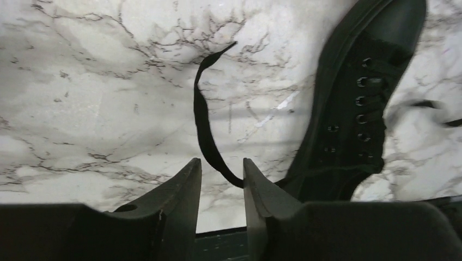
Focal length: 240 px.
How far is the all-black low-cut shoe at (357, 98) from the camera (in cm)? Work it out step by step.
Actual size ≈ 6.4 cm
Opposite edges: (315, 86), (385, 106)
Size in the image = √((385 − 315)² + (106 − 86)²) = 73 px
Depth = focal length × actual size ÷ size in the image = 240 × 6.4 ÷ 73 = 21.0 cm
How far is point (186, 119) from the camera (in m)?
0.212
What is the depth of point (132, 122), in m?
0.198
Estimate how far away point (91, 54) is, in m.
0.170
